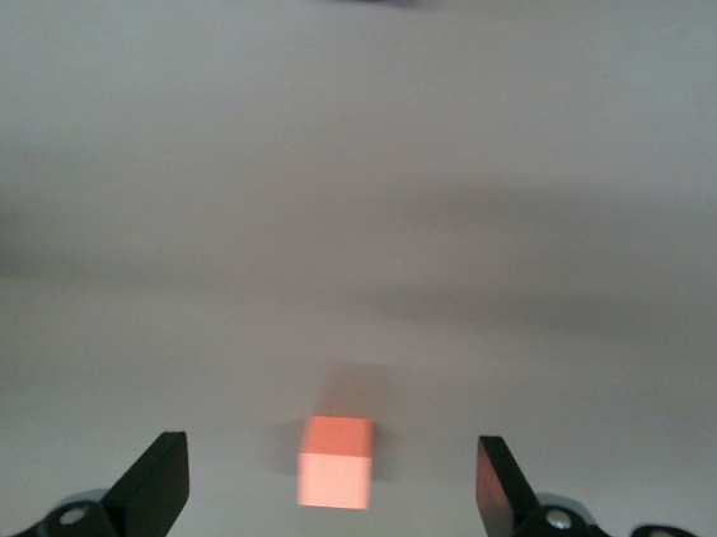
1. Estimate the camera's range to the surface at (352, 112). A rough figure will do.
Around 40 centimeters.
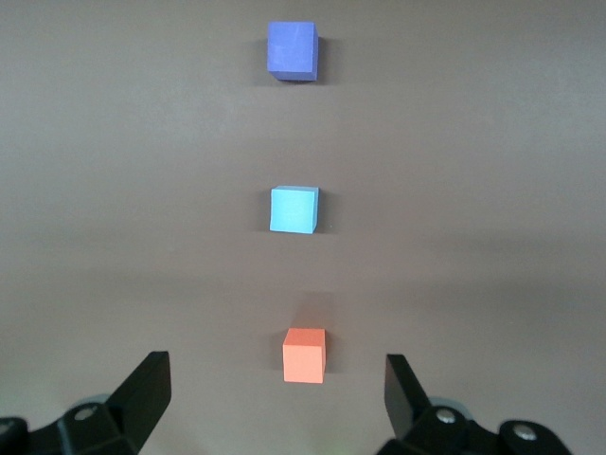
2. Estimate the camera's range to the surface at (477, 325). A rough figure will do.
Around 58 centimeters.
